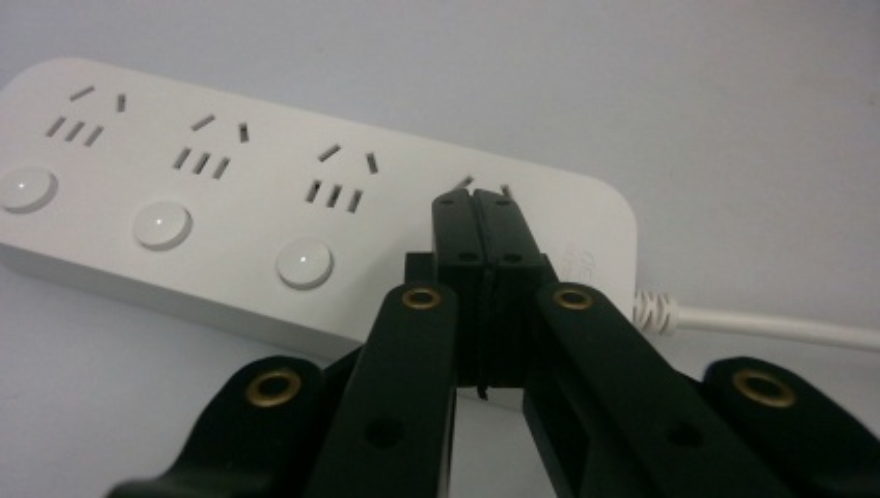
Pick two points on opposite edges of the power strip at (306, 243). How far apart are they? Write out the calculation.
Actual size ≈ 7.2 cm
Edges: (283, 345), (335, 119)
Size in the image = √((335 - 283)² + (345 - 119)²) = 232 px
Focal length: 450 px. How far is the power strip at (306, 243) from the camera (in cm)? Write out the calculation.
Depth = focal length × actual size / size in the image = 450 × 7.2 / 232 = 14.0 cm
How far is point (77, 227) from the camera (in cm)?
12.3
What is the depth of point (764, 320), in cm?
13.1
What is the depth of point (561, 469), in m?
0.071
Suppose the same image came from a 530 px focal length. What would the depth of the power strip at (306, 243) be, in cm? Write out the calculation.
Depth = focal length × actual size / size in the image = 530 × 7.2 / 232 = 16.4 cm
